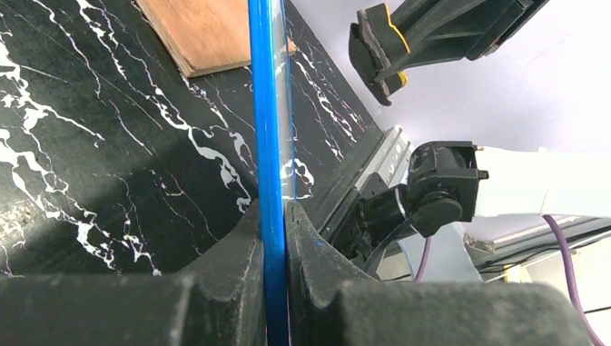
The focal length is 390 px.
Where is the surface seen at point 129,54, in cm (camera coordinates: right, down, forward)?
(-15.7, -10.5, 33.6)

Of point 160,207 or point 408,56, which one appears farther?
point 160,207

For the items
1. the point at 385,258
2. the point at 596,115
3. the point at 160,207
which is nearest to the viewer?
the point at 160,207

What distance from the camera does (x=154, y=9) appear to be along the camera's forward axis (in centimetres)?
36.7

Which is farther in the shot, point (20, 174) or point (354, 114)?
point (354, 114)

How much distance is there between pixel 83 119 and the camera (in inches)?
10.88

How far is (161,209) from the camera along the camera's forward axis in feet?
0.965

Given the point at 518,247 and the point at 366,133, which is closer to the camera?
the point at 366,133

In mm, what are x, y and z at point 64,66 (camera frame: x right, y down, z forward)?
(-182, -80, 282)

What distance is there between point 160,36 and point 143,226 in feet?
0.647

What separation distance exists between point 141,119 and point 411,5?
0.222m

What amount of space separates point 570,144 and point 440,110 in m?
0.205

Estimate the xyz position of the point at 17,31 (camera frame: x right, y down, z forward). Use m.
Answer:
(-0.208, -0.102, 0.265)

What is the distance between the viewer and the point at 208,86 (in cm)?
39.8

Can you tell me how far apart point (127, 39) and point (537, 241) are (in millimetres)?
711

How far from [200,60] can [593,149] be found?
0.620 metres

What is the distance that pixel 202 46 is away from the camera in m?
0.396

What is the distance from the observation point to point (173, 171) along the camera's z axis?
318 millimetres

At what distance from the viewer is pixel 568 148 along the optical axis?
0.652m

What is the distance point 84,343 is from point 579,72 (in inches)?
28.71

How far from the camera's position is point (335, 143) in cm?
54.9

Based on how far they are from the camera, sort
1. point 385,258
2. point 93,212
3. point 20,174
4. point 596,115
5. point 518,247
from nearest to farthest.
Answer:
point 20,174 → point 93,212 → point 385,258 → point 596,115 → point 518,247

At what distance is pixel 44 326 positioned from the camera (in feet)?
0.098
